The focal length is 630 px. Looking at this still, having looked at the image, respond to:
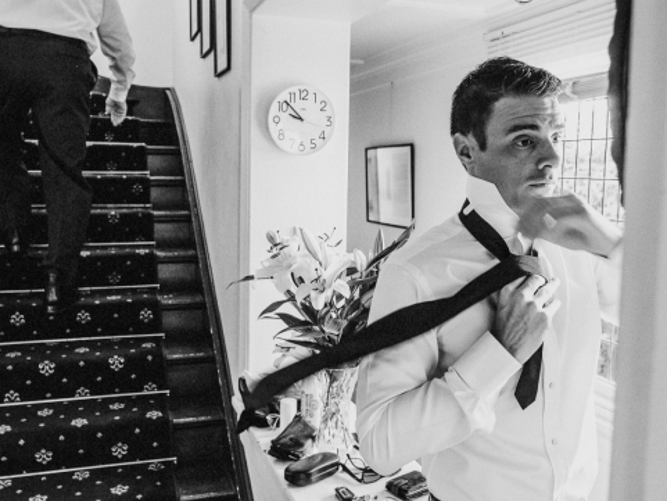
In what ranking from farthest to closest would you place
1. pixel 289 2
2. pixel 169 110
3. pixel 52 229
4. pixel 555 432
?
pixel 169 110
pixel 52 229
pixel 289 2
pixel 555 432

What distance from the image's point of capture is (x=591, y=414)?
121cm

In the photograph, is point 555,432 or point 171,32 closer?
point 555,432

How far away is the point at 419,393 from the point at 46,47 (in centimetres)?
238

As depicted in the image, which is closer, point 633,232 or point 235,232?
point 633,232

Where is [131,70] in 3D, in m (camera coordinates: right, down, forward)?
(-1.05, -0.94, 3.20)

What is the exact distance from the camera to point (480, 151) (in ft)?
3.59

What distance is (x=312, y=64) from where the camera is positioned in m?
2.60

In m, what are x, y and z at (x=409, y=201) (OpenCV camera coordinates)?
(0.63, -0.40, 5.18)

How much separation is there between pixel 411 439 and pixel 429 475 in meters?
0.25

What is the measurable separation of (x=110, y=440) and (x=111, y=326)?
0.61 meters

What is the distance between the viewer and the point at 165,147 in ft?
13.9

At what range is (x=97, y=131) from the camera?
160 inches

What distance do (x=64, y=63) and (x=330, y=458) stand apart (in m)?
2.02

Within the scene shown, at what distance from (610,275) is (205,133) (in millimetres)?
2803

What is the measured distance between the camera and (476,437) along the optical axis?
1.15 metres

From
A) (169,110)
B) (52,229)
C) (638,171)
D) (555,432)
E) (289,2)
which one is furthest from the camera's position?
(169,110)

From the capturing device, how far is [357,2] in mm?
2331

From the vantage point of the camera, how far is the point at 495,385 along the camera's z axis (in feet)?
3.30

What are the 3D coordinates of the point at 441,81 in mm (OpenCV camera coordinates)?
(818, -1284, 4748)

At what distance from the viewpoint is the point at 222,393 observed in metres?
3.00

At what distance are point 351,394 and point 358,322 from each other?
0.32m

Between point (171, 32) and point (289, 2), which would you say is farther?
point (171, 32)
